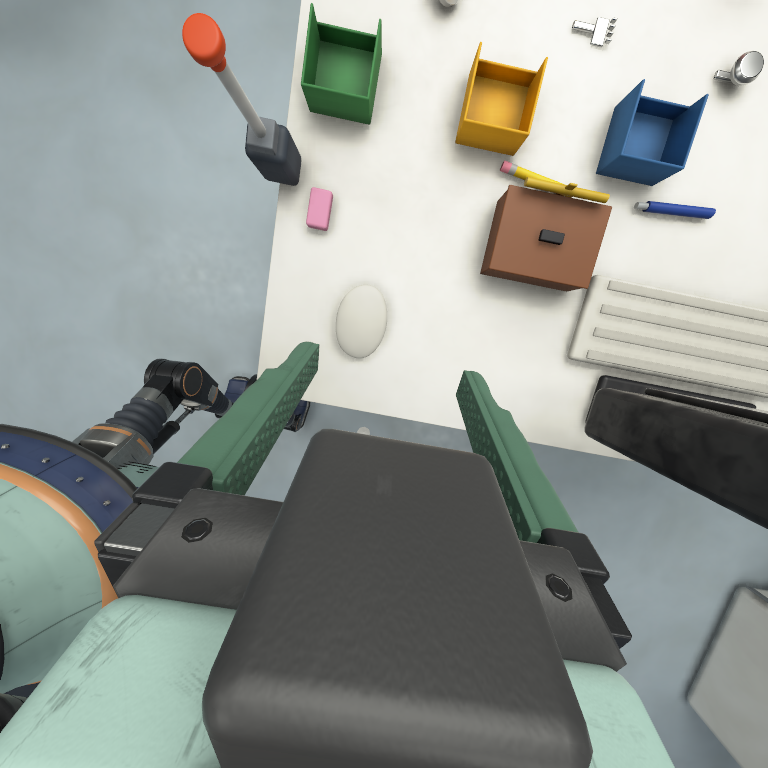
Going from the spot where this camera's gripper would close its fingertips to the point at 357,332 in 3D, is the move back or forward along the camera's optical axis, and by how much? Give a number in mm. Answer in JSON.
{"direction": "forward", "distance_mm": 347}

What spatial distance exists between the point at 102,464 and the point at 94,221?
1367 millimetres

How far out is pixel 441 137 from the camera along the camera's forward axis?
48.4 cm

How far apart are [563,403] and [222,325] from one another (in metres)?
1.279

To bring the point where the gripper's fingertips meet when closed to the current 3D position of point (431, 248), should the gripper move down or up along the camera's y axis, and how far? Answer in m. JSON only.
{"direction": "up", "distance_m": 0.227}

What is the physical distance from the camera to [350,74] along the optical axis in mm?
464

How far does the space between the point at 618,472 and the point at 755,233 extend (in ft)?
3.907

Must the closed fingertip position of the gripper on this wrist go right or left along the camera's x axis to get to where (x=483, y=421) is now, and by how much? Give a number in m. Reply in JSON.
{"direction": "right", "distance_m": 0.038}

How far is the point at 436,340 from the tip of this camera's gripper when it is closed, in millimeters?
391

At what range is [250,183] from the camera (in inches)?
45.93

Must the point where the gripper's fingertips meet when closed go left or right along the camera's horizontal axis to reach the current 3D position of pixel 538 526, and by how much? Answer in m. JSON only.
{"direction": "right", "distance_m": 0.039}

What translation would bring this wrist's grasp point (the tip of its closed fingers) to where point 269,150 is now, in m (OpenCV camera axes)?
(-0.161, -0.313, 0.239)

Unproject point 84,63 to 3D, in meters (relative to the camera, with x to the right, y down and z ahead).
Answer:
(-1.109, -1.187, 1.096)

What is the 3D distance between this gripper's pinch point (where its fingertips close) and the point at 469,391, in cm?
4.6

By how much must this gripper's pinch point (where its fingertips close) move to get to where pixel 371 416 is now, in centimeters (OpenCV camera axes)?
(-6.0, 15.4, 116.5)

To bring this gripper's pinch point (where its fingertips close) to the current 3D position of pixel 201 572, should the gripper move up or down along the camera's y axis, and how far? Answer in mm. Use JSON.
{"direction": "down", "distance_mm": 38}

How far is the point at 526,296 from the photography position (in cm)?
52.8

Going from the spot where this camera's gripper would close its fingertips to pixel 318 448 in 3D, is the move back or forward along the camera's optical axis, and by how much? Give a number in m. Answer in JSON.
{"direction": "back", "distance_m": 0.123}

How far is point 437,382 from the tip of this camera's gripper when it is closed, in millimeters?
399

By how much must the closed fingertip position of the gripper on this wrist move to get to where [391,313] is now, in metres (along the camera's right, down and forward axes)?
(0.010, -0.119, 0.365)
